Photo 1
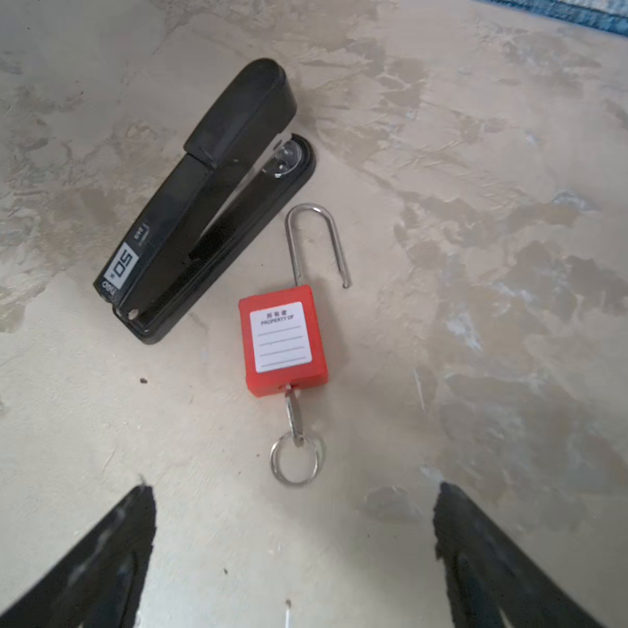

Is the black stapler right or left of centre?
left
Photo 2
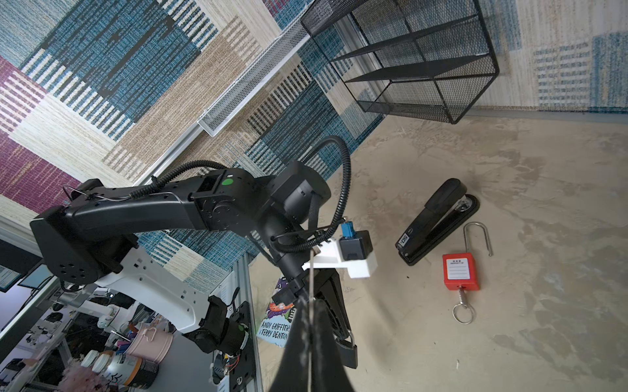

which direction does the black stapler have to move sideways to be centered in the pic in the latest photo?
left
